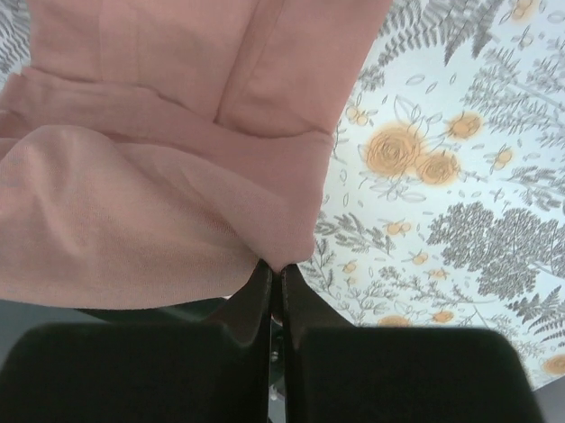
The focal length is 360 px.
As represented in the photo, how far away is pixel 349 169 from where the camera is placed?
0.298m

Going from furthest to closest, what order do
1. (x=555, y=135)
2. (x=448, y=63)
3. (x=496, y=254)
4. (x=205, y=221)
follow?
(x=496, y=254) > (x=555, y=135) > (x=448, y=63) > (x=205, y=221)

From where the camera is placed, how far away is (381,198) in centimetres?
31.1

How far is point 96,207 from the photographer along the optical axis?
158 millimetres

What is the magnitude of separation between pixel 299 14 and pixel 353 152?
110mm

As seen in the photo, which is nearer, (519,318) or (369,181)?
(369,181)

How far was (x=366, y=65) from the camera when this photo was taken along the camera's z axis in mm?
251

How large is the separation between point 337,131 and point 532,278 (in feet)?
0.830

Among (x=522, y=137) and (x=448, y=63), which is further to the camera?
(x=522, y=137)

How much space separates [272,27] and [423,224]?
0.691ft

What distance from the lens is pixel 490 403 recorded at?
29mm

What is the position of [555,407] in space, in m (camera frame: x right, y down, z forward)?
(0.362, 0.260, 0.463)

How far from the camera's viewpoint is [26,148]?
0.535 feet

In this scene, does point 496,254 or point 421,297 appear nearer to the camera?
point 496,254

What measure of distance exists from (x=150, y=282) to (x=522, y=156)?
28.8 centimetres

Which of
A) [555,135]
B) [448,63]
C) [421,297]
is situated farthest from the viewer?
[421,297]

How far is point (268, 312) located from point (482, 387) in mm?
59

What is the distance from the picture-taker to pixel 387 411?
0.096 ft

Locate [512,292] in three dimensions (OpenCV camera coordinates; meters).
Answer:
(0.237, 0.083, 0.361)

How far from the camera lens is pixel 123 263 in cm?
15.9

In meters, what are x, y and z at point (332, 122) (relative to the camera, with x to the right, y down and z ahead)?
(0.037, -0.065, 0.262)

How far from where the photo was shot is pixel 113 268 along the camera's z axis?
159 millimetres

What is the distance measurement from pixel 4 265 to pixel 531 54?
0.332 meters
